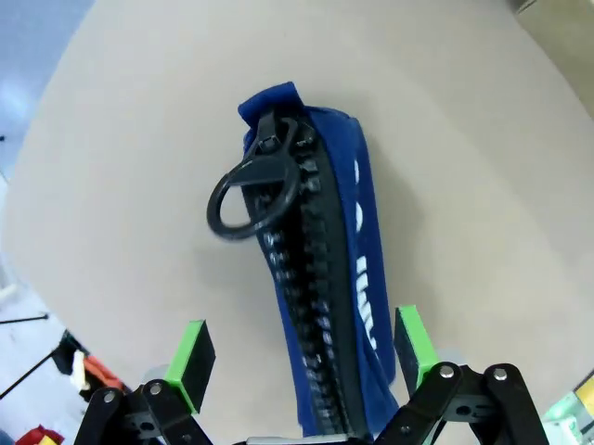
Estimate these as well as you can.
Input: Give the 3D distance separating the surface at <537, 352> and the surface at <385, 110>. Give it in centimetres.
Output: Approximately 24.7 centimetres.
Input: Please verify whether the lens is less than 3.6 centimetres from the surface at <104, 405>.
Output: Nope.
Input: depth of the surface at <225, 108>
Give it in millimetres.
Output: Approximately 215 millimetres.
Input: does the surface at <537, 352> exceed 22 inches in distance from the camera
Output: Nope.
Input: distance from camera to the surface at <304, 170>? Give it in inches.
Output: Approximately 5.0 inches.
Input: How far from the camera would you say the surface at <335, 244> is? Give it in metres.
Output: Approximately 0.126 metres.
